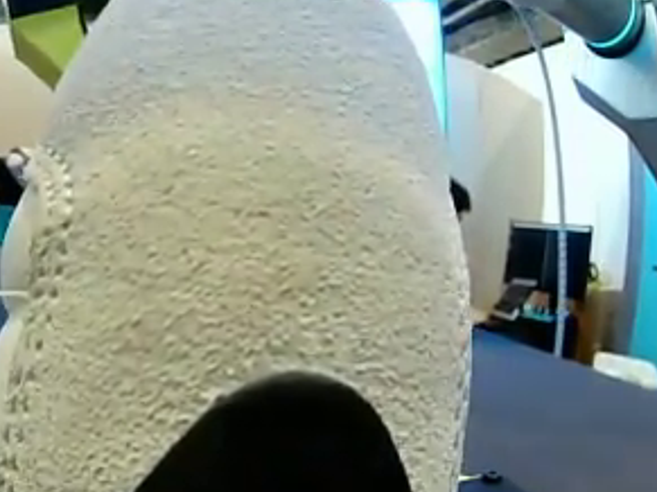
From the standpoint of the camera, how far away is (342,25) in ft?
0.251

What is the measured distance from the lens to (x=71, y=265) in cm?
5.7

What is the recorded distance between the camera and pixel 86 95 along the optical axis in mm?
65

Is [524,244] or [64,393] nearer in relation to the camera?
[64,393]

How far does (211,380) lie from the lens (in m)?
0.059

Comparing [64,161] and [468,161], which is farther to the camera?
[468,161]

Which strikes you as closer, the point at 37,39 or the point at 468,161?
the point at 37,39

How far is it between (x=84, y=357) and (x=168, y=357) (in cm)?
1.1

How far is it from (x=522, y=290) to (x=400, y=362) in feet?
7.705

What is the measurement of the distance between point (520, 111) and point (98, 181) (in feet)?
10.467

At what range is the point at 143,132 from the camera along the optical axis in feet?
0.210

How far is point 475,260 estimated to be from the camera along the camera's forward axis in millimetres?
2573

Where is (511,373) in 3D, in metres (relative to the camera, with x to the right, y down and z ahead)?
(0.149, 0.094, 0.349)

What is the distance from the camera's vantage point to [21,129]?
2053mm

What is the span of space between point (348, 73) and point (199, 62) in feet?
0.078

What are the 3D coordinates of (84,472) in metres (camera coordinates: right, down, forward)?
(-0.031, 0.030, 0.052)

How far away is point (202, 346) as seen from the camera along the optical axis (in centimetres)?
5.9

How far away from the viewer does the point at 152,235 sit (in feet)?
0.197

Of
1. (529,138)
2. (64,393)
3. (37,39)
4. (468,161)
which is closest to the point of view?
(64,393)

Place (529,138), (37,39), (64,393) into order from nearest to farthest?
(64,393) < (37,39) < (529,138)

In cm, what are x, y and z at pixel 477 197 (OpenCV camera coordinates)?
(83.1, -26.4, 253.6)

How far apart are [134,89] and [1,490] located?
64mm

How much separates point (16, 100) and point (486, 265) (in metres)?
2.726
